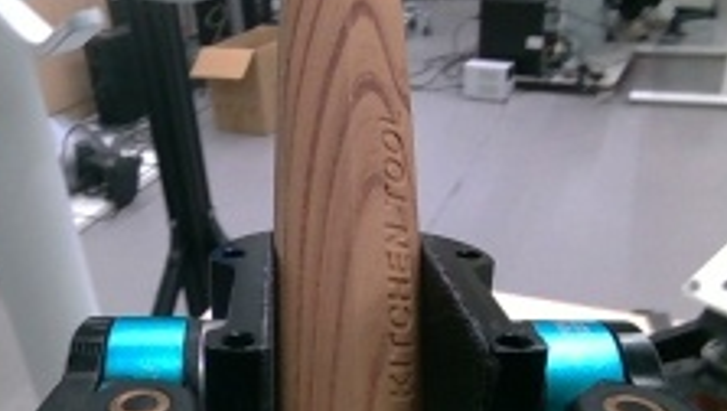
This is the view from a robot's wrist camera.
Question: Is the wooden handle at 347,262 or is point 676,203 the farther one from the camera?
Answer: Point 676,203 is farther.

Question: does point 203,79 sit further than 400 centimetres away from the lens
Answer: no

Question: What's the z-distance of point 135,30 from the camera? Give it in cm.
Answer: It's about 139.2 centimetres away.

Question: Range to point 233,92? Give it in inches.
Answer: Estimated at 112.7 inches.

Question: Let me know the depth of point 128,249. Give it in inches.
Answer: I'd say 84.0 inches.

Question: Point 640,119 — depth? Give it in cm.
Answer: It's roughly 286.9 centimetres from the lens.

